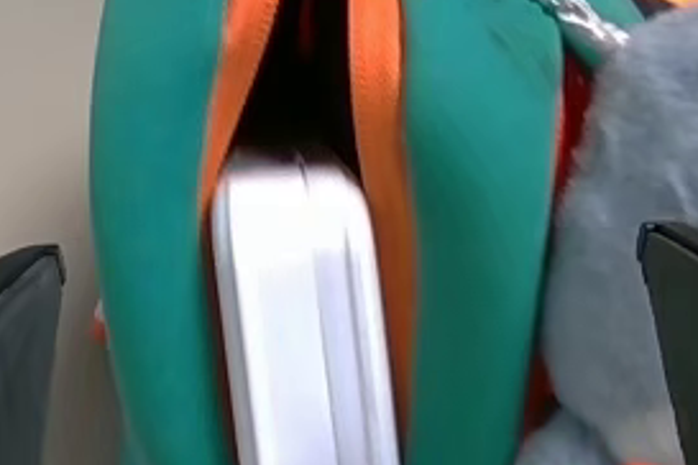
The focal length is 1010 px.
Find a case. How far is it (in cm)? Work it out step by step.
Location: (305, 366)
Edge pixels: (231, 388), (391, 368)
Size in the image = √((391 - 231)² + (388 - 368)²) = 161 px
Physical size ≈ 2.9 cm
Depth = focal length · physical size / size in the image = 1010 · 2.9 / 161 = 18.2 cm
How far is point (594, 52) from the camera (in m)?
0.174
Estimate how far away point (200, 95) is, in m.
0.181
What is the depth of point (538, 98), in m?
0.171
